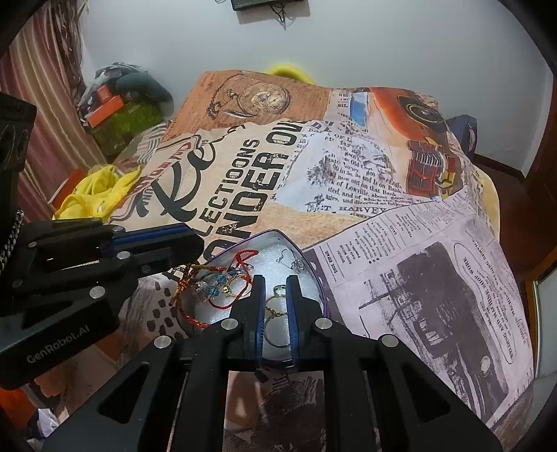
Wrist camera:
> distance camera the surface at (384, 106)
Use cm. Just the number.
43.5
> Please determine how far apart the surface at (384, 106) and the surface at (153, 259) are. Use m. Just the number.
0.593
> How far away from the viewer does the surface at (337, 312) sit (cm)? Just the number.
14.1
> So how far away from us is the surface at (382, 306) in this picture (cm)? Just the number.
13.5
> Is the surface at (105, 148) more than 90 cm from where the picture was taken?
Yes.
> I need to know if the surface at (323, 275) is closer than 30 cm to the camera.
Yes.
